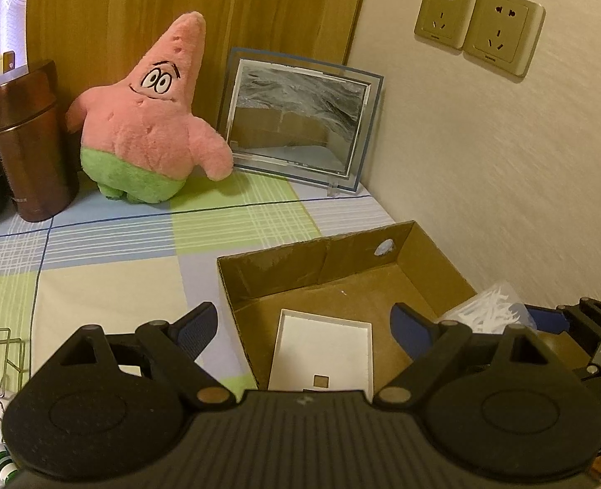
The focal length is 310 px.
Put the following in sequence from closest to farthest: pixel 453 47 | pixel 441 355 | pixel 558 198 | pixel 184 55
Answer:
pixel 441 355 → pixel 558 198 → pixel 453 47 → pixel 184 55

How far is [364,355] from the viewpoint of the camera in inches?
10.30

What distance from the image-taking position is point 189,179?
403mm

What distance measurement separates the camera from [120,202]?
354 mm

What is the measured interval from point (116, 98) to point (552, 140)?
45.8 cm

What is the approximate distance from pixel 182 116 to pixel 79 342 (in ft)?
1.034

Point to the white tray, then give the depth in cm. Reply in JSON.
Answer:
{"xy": [323, 352], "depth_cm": 26.0}

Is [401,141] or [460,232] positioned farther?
[401,141]

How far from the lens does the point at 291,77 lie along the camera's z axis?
380 mm

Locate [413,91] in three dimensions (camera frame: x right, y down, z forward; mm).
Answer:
(147, -199, 350)

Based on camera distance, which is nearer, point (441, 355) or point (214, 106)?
point (441, 355)

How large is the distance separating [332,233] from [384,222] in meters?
0.087

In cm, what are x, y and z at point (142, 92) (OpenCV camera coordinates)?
(-18.1, -17.0, 28.8)

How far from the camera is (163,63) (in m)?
0.298

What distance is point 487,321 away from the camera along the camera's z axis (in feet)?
0.600

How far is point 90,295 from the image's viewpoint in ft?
0.839

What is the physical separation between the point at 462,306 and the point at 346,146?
11.48 inches

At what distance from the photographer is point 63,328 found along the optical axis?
0.222m
